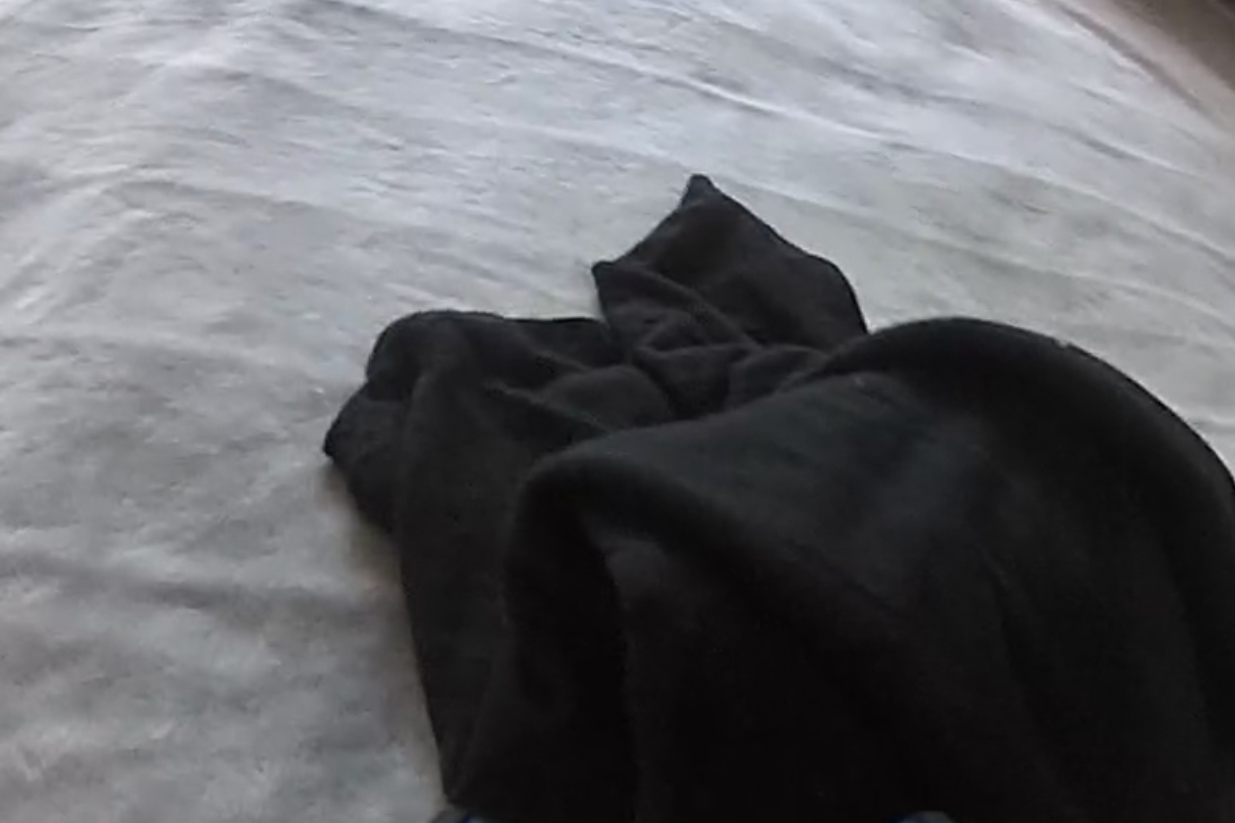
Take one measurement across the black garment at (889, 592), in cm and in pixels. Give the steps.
Actual size: about 14.1 cm
Opposite edges: (440, 749), (1227, 475)
Size in pixels = sqrt((1227 - 440)^2 + (749 - 475)^2) = 833 px
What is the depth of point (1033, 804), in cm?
16.6
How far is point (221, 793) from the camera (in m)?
0.180
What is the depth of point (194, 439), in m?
0.220
